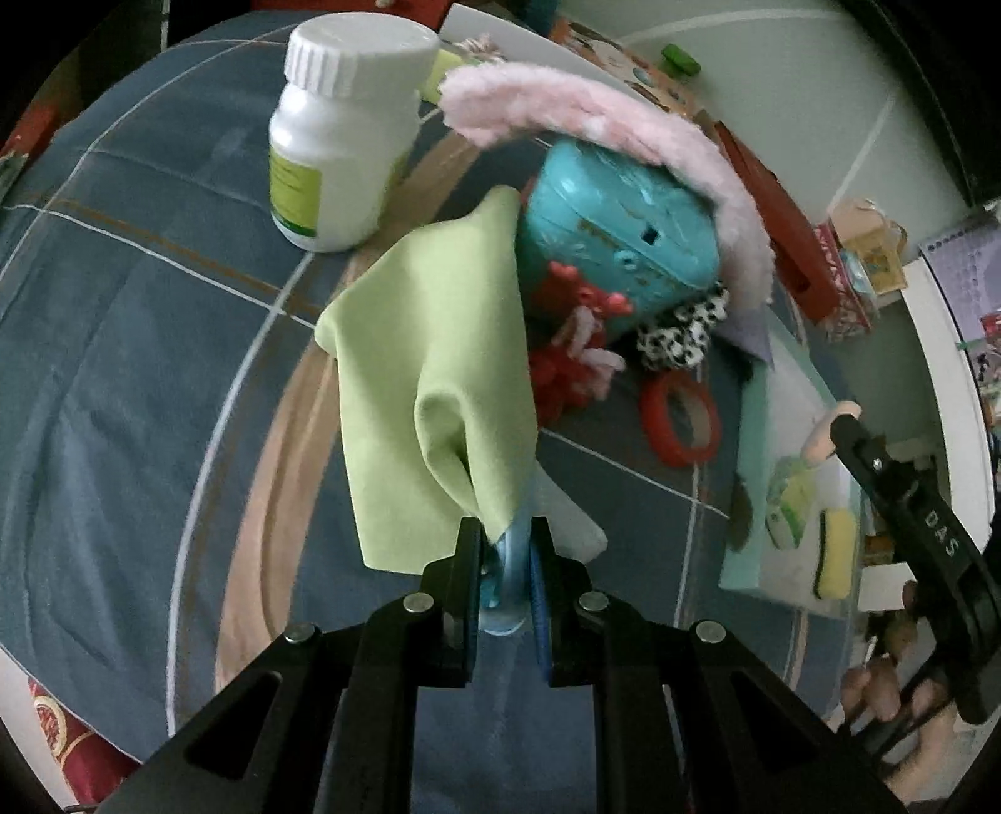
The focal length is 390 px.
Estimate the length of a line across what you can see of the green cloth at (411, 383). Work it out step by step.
Physical span ≈ 5.9 cm
Endpoints: (340, 389), (528, 374)
Span in pixels = sqrt((528 - 340)^2 + (389 - 374)^2) = 189 px
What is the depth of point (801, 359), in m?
0.290
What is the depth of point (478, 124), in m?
0.144
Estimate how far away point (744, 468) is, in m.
0.222
